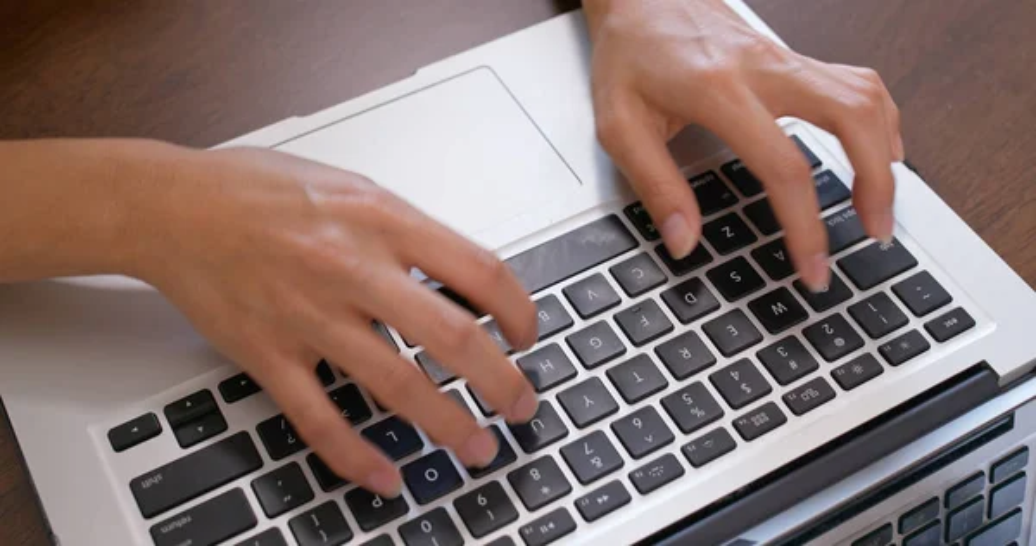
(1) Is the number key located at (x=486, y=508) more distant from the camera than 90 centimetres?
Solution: Nope.
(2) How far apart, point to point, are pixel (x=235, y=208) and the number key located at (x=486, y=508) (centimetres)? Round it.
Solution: 14 centimetres.
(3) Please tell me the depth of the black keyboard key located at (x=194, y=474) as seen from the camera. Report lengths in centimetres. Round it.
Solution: 60 centimetres.
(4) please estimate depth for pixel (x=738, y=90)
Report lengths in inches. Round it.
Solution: 26 inches.
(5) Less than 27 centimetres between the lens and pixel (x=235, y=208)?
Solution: Nope.
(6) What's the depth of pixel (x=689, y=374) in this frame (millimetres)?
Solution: 619 millimetres.
